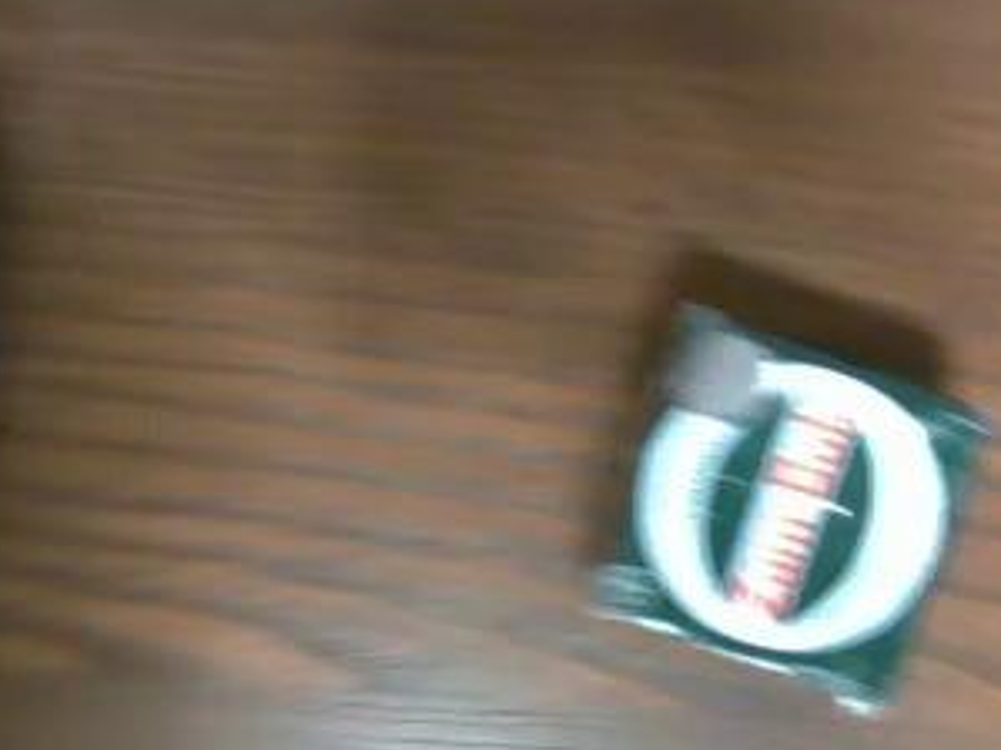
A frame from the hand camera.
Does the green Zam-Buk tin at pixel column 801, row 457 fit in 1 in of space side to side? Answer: No
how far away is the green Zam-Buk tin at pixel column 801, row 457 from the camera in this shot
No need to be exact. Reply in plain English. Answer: The green Zam-Buk tin at pixel column 801, row 457 lies at roughly 21 cm from the camera.
